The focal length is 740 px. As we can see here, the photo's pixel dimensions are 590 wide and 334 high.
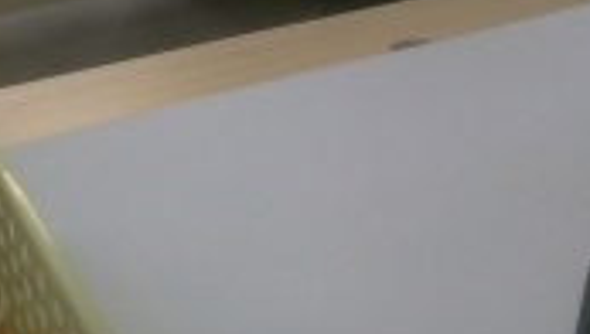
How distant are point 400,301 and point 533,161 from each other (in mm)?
156

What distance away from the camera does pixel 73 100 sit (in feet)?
1.60

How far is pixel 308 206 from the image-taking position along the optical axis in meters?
0.40

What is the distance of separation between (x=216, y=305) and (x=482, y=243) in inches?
5.61

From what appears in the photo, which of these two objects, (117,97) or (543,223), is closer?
(543,223)

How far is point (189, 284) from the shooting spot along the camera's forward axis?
33.5cm

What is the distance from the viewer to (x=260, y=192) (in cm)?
40.0

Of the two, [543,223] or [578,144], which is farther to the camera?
[578,144]

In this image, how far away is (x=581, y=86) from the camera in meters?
0.55

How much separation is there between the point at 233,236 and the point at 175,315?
6.1 centimetres

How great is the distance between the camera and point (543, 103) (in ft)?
1.71

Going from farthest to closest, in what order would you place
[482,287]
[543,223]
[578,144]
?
[578,144] > [543,223] > [482,287]

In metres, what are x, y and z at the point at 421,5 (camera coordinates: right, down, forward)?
(0.103, -0.137, 0.687)

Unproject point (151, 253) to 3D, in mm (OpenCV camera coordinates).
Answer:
(-69, 42, 349)

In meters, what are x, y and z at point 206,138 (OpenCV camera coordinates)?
(-0.053, -0.017, 0.436)

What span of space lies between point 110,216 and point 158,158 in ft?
0.19

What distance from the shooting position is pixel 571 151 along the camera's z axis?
0.47 meters

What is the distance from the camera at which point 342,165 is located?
17.01 inches

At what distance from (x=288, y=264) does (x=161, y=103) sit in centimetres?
18.8

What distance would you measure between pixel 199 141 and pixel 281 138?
49mm

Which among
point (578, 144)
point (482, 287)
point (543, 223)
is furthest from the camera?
point (578, 144)

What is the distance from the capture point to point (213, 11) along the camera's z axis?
2.14 m
